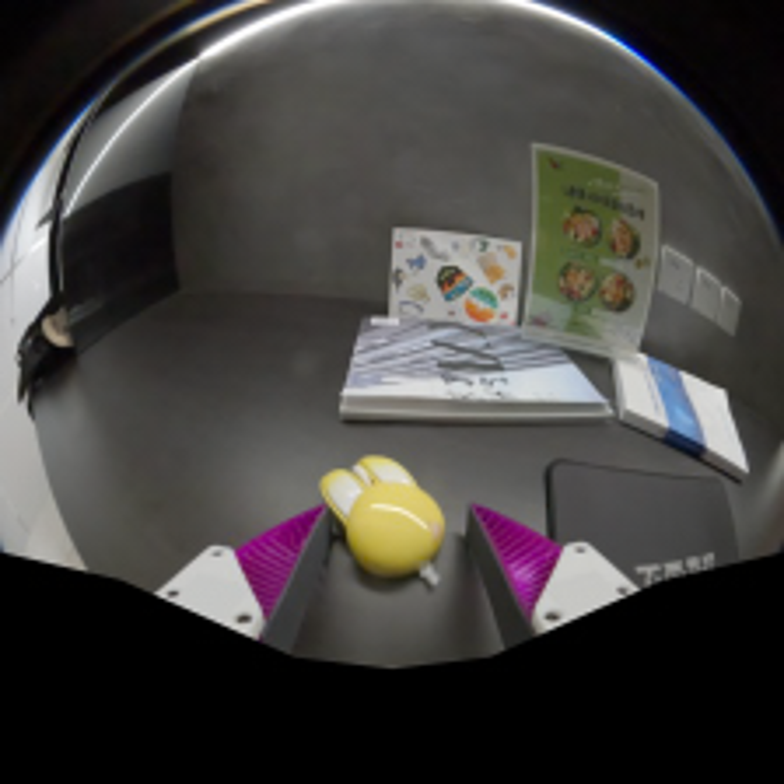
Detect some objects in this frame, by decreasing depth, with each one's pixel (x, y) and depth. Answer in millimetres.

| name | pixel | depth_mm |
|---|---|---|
| white book | [435, 274] | 466 |
| green menu sign | [593, 271] | 352 |
| white book | [400, 369] | 349 |
| yellow bunny toy | [393, 526] | 153 |

